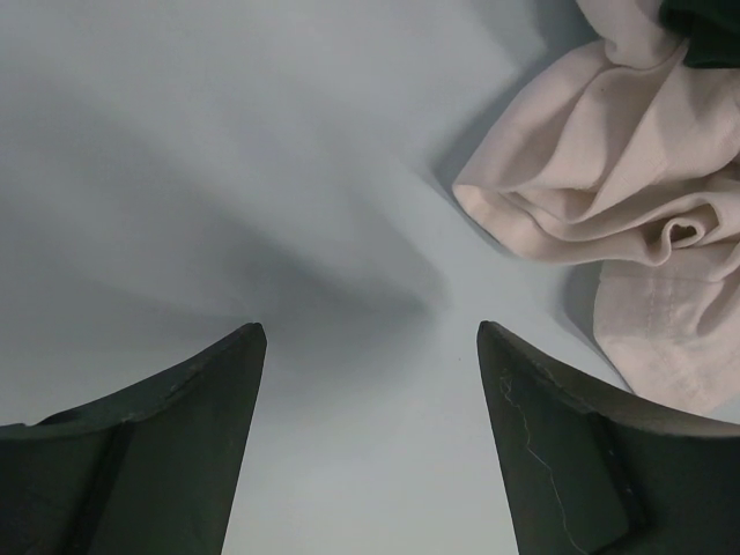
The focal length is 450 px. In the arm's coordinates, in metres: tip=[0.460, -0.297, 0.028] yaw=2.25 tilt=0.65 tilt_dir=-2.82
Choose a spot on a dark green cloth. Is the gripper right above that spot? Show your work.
Dark green cloth: pixel (710, 22)
Spot straight below the gripper: (354, 318)
Error right in the picture ≈ 0.080 m
Error up in the picture ≈ 0.087 m
Picture right, in the arm's axes = (cos(yaw), sin(yaw)) = (cos(2.25), sin(2.25)) = (-0.628, 0.778)
Picture up, in the arm's axes = (-sin(yaw), cos(yaw)) = (-0.778, -0.628)
Move = error right × picture right + error up × picture up = 0.080 × (-0.628, 0.778) + 0.087 × (-0.778, -0.628) = (-0.118, 0.008) m
New position = tip + move = (0.460, -0.297) + (-0.118, 0.008) = (0.342, -0.289) m
Length of the move = √((-0.118)² + 0.008²) = 0.118 m
Lined up (within 0.02 m)? 0.118 ≥ 0.02, so no
